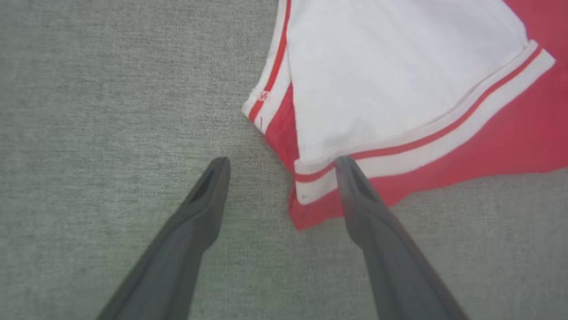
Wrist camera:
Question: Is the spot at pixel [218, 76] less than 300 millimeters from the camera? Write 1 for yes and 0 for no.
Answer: 1

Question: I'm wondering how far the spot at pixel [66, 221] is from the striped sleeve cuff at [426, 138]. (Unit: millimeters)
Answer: Close to 168 millimeters.

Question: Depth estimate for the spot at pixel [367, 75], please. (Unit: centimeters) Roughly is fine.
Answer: 13 centimeters from the camera.

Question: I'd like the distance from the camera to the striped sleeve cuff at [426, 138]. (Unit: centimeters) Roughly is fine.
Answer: Maybe 13 centimeters.

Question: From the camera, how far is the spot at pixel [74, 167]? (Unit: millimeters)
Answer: It's roughly 119 millimeters from the lens.

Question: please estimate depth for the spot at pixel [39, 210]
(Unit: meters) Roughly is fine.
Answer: 0.12 meters from the camera.

